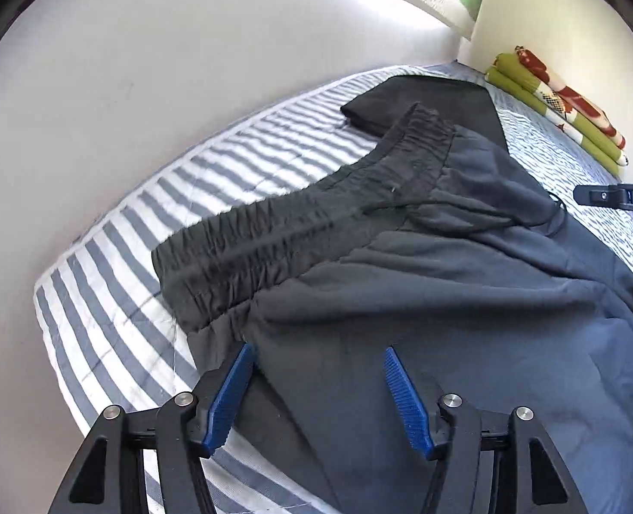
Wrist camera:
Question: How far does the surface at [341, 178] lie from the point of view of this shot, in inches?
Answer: Approx. 8.7 inches.

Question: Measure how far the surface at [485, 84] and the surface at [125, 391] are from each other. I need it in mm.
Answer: Approx. 1410 millimeters.

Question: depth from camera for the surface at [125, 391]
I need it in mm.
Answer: Approx. 108 millimeters.

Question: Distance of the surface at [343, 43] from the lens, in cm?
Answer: Approx. 37.7 centimeters.

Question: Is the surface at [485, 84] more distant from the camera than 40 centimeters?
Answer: Yes.

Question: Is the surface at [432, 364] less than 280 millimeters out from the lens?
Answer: Yes.

